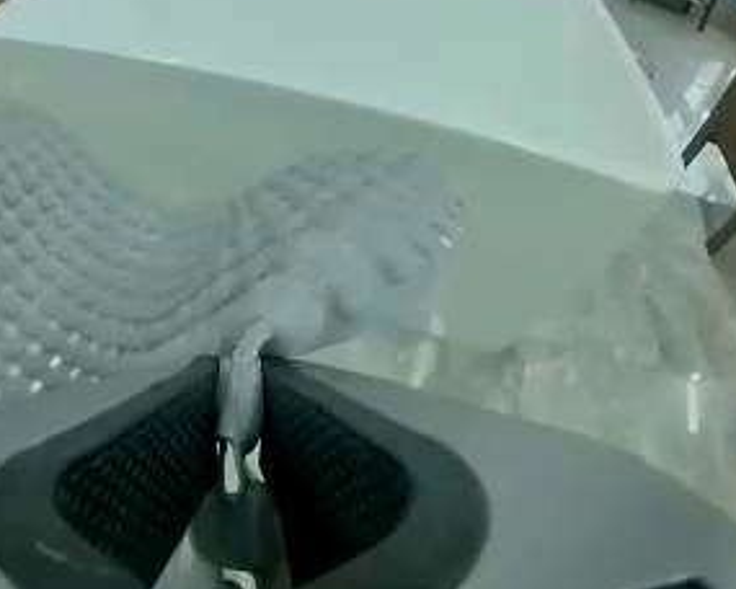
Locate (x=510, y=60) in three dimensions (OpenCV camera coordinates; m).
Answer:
(0.291, -0.408, 0.654)

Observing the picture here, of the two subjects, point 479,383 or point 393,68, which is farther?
point 479,383

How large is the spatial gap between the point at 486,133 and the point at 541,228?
18.8 centimetres

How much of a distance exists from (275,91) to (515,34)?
1.793ft

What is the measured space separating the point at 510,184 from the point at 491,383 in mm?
552

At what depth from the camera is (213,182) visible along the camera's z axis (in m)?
0.697

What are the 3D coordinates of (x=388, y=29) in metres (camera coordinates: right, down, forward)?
(0.072, -0.519, 0.680)

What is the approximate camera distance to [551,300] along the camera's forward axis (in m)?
0.747

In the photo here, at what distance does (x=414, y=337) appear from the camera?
96.9 cm

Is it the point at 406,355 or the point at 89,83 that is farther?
the point at 406,355

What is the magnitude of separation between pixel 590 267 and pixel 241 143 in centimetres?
60.5

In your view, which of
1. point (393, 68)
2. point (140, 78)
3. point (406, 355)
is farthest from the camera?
point (406, 355)

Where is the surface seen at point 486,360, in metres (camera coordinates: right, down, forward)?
(0.277, 0.157, 0.976)

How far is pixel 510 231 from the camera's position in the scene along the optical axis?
61.2cm

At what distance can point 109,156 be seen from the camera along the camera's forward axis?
71.6cm

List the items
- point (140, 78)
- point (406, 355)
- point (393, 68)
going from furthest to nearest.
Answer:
point (406, 355) → point (393, 68) → point (140, 78)

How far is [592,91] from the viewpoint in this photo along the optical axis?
620 mm

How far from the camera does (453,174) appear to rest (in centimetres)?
53.6

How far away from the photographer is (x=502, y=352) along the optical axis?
3.237ft

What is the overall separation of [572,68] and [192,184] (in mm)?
786

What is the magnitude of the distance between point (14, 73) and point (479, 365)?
1.292m

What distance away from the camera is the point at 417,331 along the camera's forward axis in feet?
3.206
